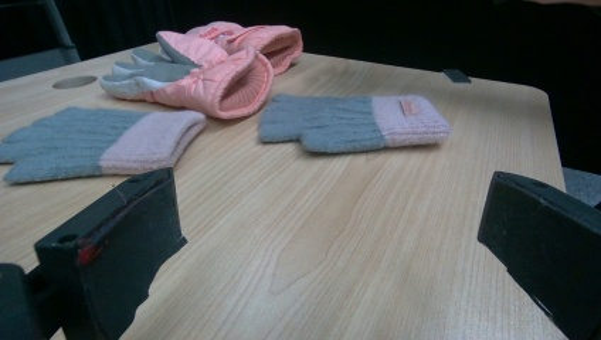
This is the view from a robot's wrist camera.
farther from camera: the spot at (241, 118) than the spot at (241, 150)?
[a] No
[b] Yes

[b]

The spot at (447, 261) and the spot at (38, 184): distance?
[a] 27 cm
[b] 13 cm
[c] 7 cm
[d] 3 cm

[a]

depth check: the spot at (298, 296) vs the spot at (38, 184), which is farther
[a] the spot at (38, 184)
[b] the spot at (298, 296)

[a]

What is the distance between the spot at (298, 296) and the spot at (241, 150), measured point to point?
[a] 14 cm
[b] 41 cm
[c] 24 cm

[a]

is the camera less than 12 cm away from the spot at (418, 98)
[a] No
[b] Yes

[a]

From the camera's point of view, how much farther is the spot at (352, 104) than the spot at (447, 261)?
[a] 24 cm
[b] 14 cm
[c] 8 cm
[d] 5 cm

[b]

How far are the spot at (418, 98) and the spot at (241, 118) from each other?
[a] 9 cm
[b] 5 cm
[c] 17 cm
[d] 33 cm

[c]

